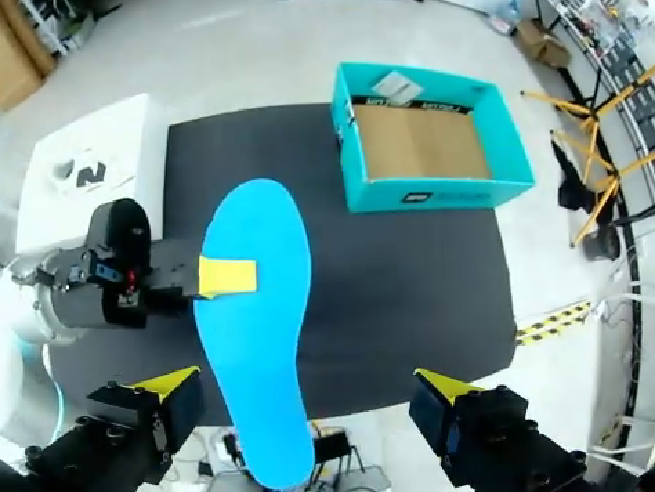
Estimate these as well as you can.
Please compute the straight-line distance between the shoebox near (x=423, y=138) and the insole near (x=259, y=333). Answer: Around 641 millimeters.
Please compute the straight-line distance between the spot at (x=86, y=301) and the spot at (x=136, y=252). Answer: Around 65 millimeters.
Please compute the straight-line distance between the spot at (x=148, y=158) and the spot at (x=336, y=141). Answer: Around 415 millimeters.
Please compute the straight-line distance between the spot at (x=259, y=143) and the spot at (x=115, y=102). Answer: Around 1797 millimeters.
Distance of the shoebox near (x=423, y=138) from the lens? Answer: It's 667 millimeters away.
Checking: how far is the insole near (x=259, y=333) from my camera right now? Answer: About 198 millimeters.
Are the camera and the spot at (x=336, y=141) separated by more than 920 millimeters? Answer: no
